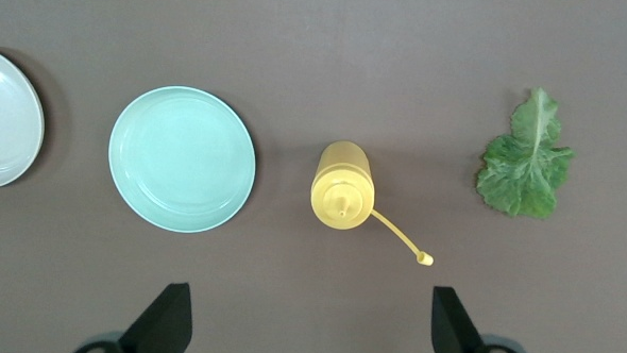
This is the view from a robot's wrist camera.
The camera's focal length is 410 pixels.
Question: Check whether the leaf at 525,169 sits less than 33 inches away from the jaw tips. Write 1 for yes and 0 for no.
Answer: 1

Question: How far must the jaws travel forward to reach the level of the mint green plate at 181,146? Measure in inches. Roughly is fine. Spell it out.
Answer: sixteen inches

Question: left shift needed to align gripper with the mint green plate at 181,146? Write 1 for yes and 0 for no.
Answer: 1

